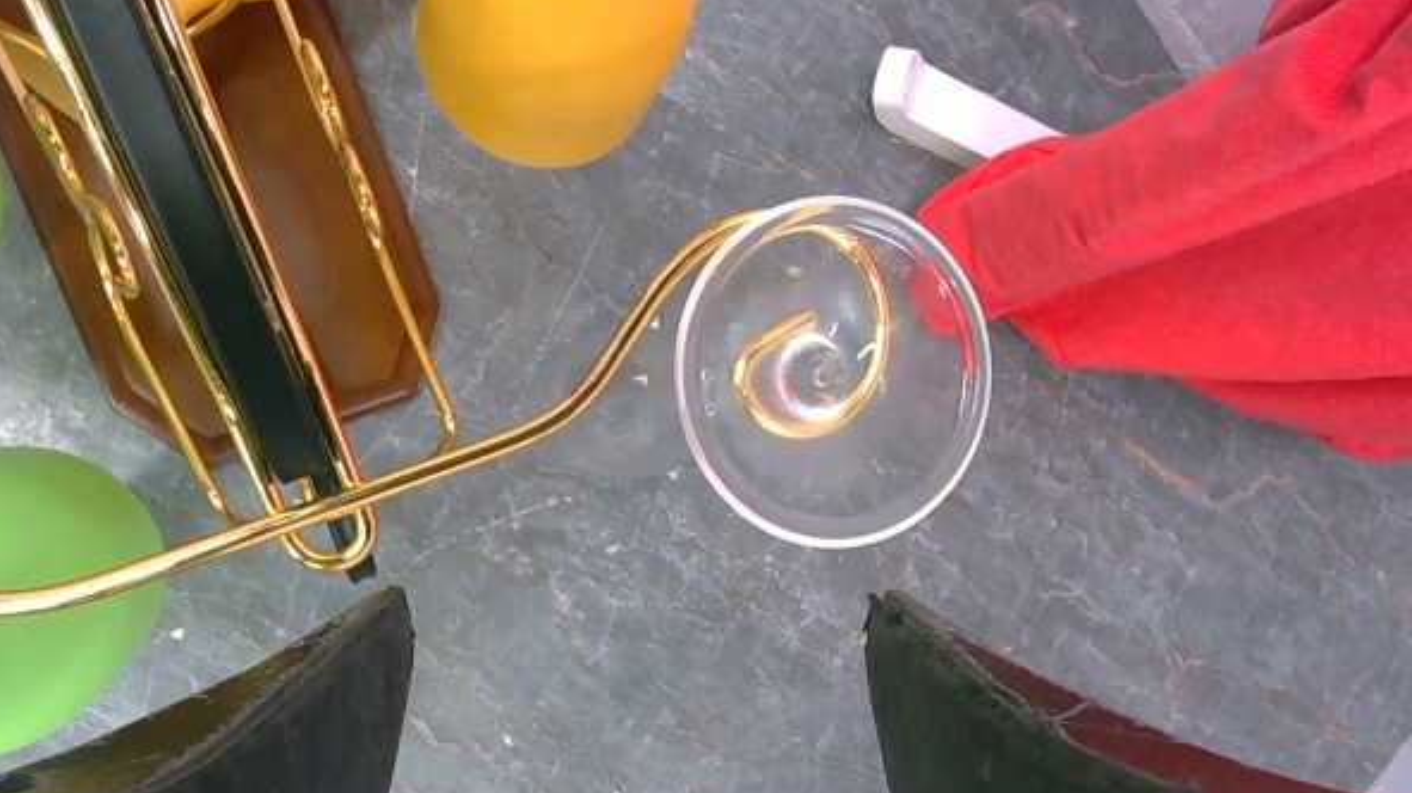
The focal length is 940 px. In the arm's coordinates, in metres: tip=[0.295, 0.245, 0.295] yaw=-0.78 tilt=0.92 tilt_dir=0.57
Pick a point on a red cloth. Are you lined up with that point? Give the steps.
Red cloth: pixel (1286, 323)
Going straight down, the gripper lands at: (466, 554)
Error right in the image ≈ 0.314 m
Error up in the image ≈ 0.095 m
Image right, in the arm's axes = (cos(yaw), sin(yaw)) = (cos(-0.78), sin(-0.78)) = (0.711, -0.703)
Image up, in the arm's axes = (-sin(yaw), cos(yaw)) = (0.703, 0.711)
Move = error right × image right + error up × image up = 0.314 × (0.711, -0.703) + 0.095 × (0.703, 0.711) = (0.290, -0.153) m
New position = tip + move = (0.295, 0.245) + (0.290, -0.153) = (0.585, 0.092) m
Length of the move = √(0.290² + (-0.153)²) = 0.328 m
Lined up (within 0.02 m)? 0.328 ≥ 0.02, so no
